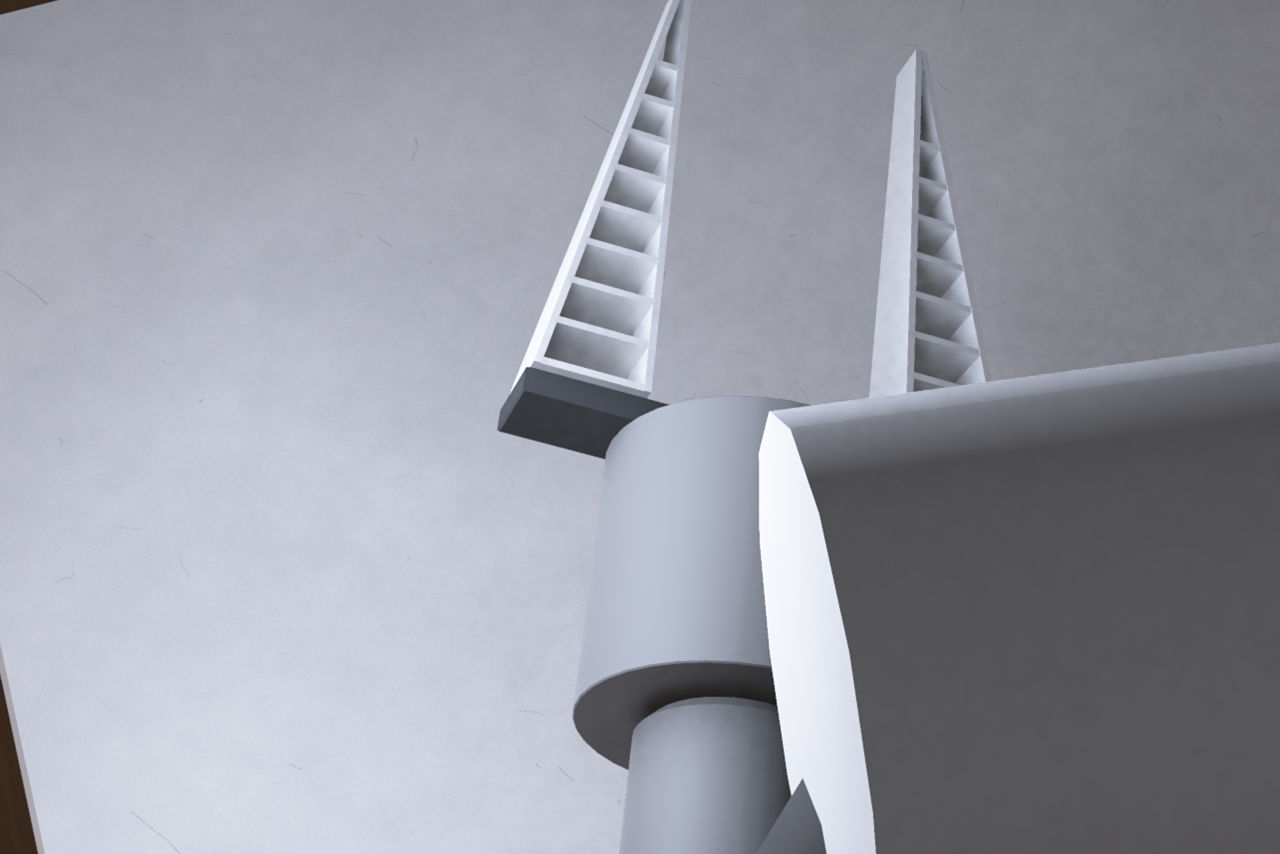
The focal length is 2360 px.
Depth comparison of pixel (x=1241, y=452) and pixel (x=1066, y=159): the farther is pixel (x=1066, y=159).
Pixel (x=1115, y=247) is farther from the camera than pixel (x=1165, y=363) by 40.5 centimeters.
The depth at pixel (x=323, y=517) is 69.6 centimeters.
Measured in 3D, the distance from pixel (x=1241, y=452) to pixel (x=1066, y=159) is 46.6 centimeters.
When pixel (x=953, y=375) and pixel (x=825, y=427) are compared by camera distance, the farther is pixel (x=953, y=375).
The actual distance between pixel (x=1165, y=363) and pixel (x=323, y=517) is close to 39.6 centimeters.
The actual distance between pixel (x=825, y=427) and pixel (x=1115, y=247) is close to 44.5 centimeters.
